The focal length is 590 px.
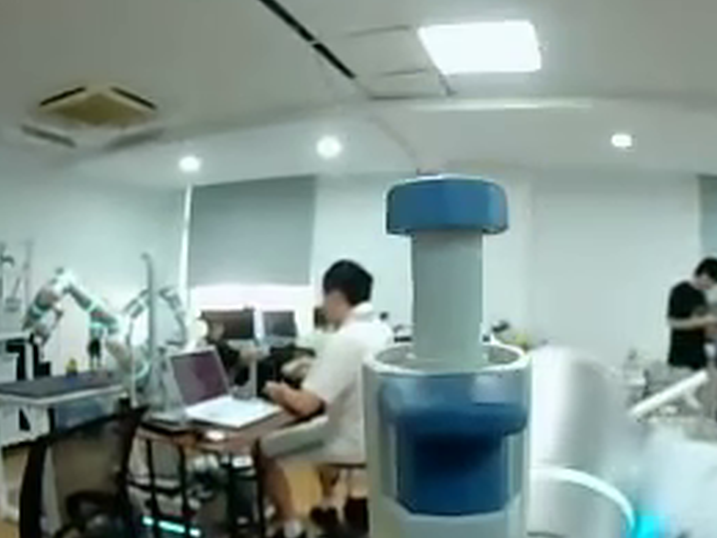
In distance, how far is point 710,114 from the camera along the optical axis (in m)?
3.271

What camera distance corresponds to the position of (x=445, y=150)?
488.2cm

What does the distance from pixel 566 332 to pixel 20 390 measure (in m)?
4.319

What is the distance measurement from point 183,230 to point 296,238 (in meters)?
1.489

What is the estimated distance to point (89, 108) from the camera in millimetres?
3873

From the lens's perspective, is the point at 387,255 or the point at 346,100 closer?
the point at 346,100

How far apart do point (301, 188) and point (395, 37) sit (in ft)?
10.127

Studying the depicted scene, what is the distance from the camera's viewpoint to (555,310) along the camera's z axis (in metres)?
5.018

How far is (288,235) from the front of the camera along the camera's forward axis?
6.016 m

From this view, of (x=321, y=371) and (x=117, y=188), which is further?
(x=117, y=188)

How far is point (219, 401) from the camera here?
91.52 inches

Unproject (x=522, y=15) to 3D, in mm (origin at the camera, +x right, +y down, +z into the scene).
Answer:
(771, -1306, 2681)

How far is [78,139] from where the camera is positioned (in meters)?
4.573

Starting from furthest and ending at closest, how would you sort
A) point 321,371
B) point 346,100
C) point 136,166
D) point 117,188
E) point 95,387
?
point 117,188 > point 136,166 > point 346,100 > point 95,387 > point 321,371

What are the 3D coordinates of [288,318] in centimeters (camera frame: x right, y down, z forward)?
(-69.2, 47.6, 572.1)

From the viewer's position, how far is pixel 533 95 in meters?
3.676

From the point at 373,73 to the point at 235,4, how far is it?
3.835 ft

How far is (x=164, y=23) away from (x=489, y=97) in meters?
2.133

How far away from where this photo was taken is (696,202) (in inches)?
185.49

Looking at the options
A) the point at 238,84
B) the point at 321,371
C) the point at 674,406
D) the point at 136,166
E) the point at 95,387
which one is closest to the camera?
the point at 674,406

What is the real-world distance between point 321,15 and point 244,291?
3.768m

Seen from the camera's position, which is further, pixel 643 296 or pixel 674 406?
pixel 643 296

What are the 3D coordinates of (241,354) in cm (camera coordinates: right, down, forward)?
(-104.7, 73.4, 509.9)
